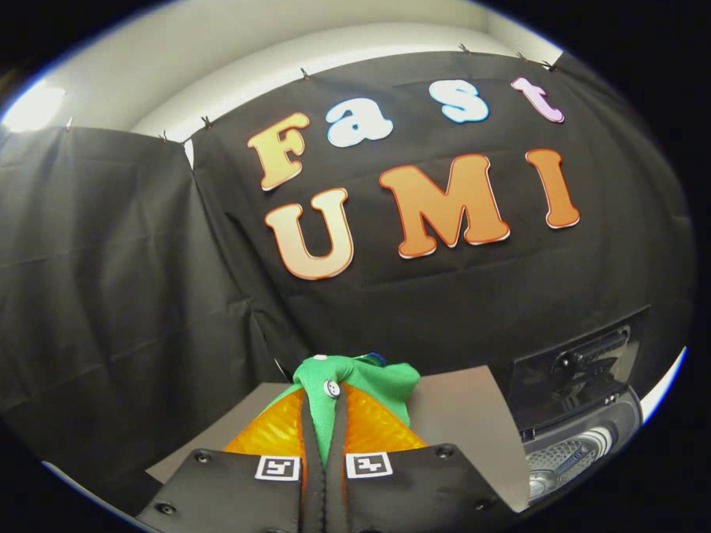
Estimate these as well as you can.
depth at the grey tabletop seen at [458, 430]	206mm
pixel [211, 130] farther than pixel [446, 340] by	165mm
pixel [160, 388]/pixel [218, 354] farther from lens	pixel [218, 354]
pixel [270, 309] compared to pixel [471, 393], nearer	pixel [471, 393]
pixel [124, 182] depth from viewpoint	679mm
